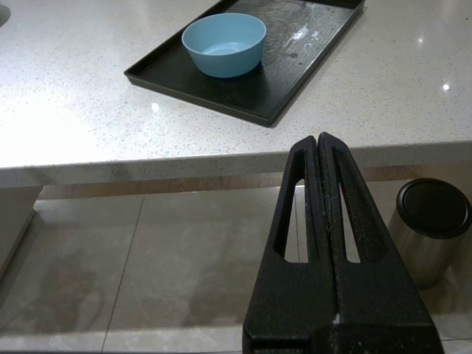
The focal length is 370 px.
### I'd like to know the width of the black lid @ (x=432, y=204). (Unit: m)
0.200 m

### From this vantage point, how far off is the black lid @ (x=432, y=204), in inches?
40.1 in

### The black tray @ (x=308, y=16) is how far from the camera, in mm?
645 mm

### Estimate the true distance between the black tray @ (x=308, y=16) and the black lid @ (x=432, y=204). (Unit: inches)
25.3 in

